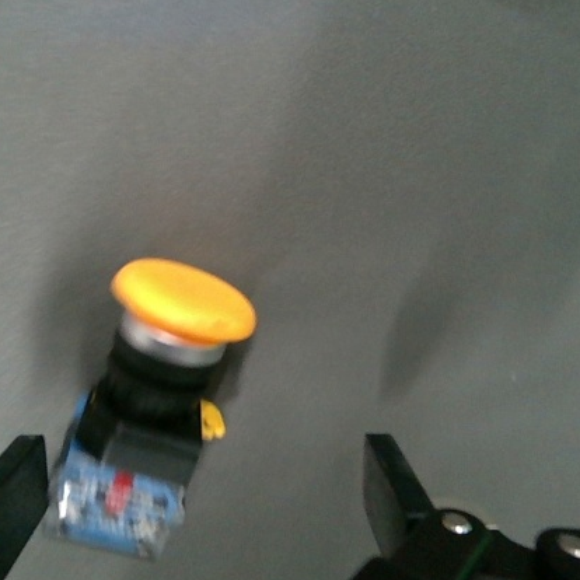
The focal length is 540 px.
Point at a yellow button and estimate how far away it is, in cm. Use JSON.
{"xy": [173, 296], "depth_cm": 14.0}
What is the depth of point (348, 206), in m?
0.16
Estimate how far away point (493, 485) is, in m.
0.19
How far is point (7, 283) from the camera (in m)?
0.16
